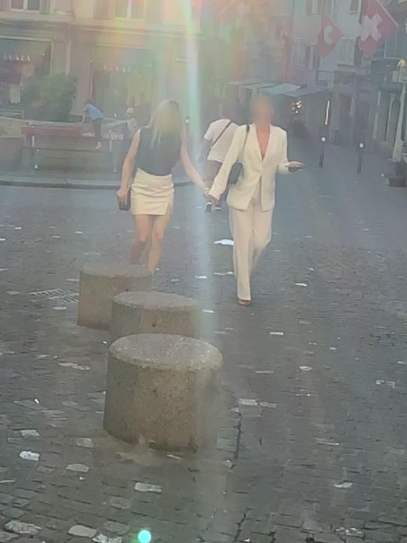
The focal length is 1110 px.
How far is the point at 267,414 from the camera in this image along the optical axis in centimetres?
507

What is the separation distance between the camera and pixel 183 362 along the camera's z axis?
466 centimetres

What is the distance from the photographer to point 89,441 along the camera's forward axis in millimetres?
4419

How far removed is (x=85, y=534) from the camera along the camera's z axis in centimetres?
354

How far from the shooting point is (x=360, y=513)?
4019mm
